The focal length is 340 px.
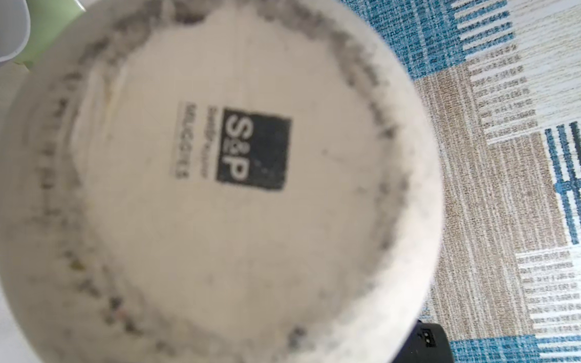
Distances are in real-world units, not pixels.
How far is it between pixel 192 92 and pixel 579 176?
646 millimetres

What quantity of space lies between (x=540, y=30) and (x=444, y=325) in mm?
429

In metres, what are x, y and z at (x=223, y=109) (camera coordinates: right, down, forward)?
(-0.012, -0.012, 0.060)

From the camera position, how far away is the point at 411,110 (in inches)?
2.74

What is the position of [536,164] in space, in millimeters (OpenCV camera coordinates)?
(339, -21, 572)

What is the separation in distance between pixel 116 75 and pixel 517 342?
707mm

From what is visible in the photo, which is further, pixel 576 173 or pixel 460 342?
pixel 460 342

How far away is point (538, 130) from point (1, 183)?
2.125 ft

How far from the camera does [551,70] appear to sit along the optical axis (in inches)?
21.95

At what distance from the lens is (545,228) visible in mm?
579

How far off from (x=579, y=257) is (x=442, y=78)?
0.302 meters

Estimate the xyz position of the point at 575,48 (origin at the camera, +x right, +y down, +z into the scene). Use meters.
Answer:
(0.367, -0.164, 0.550)

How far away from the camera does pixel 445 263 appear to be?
0.613 meters

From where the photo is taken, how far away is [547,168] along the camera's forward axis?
1.870ft

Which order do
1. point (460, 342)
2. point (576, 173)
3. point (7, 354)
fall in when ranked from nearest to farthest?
point (7, 354)
point (576, 173)
point (460, 342)

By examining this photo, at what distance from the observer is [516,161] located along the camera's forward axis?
57.7 centimetres

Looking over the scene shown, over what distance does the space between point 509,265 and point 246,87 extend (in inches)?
25.18

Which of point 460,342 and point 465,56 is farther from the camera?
point 460,342

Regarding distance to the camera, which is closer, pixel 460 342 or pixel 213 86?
pixel 213 86

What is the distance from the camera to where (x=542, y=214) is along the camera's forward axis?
57.8 cm

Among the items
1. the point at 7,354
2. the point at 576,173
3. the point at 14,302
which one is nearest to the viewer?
the point at 14,302

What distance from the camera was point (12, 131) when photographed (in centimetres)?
5.6

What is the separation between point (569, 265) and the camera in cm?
57.9
